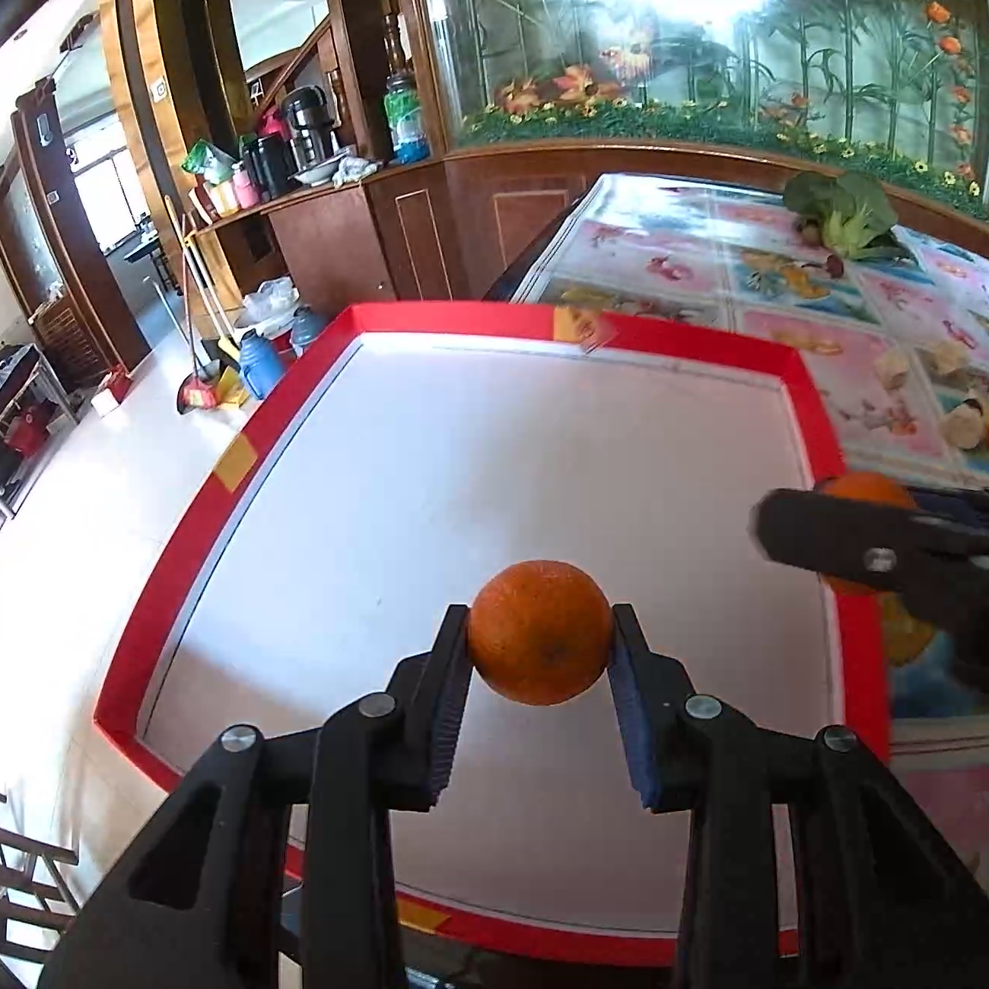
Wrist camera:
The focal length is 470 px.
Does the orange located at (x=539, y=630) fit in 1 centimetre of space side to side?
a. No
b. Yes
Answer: a
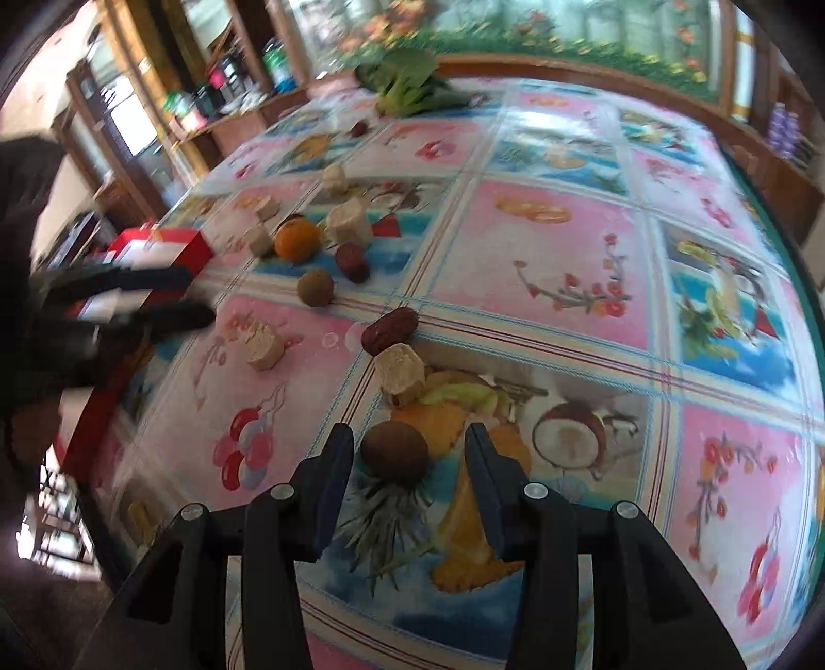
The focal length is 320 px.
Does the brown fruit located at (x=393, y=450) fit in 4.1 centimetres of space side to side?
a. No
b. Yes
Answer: b
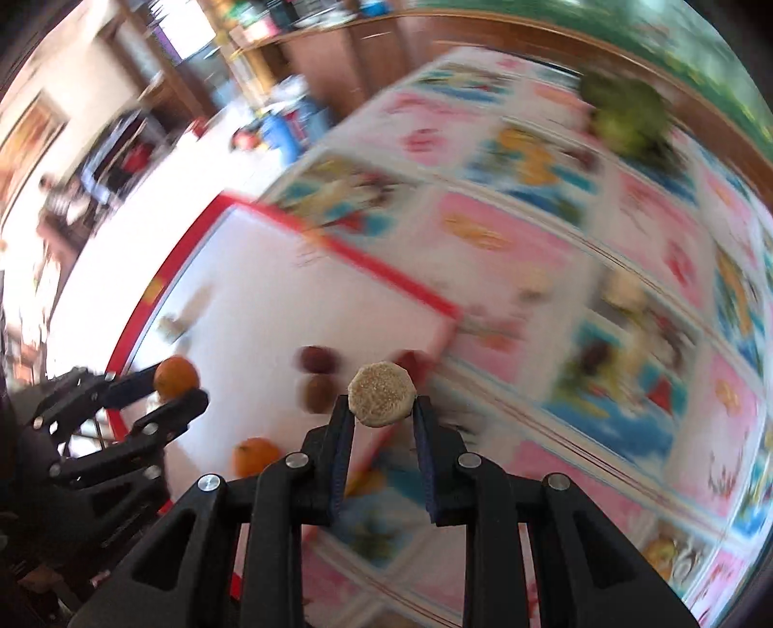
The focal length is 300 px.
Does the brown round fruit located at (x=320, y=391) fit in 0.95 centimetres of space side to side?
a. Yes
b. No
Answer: b
